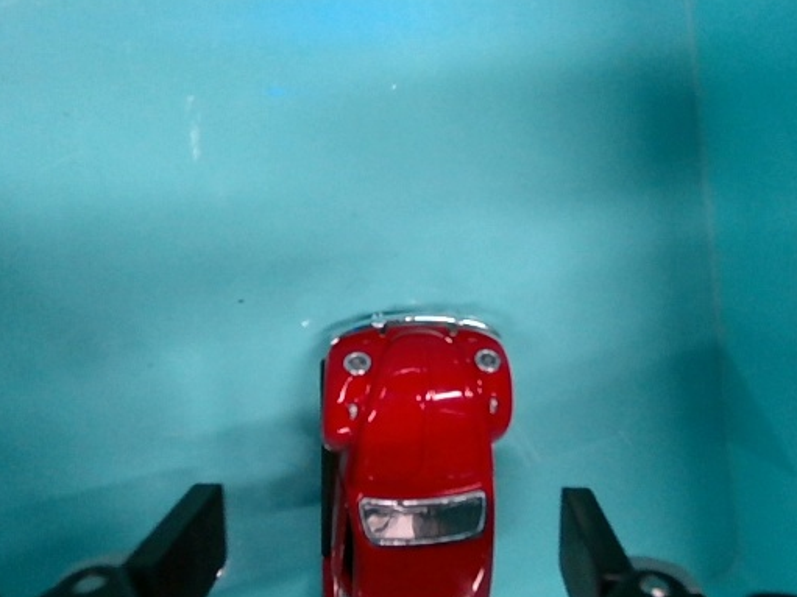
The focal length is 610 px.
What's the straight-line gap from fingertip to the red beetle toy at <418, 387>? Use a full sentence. From the fingertips, the distance to the red beetle toy at <418, 387> comes to 0.04 m.
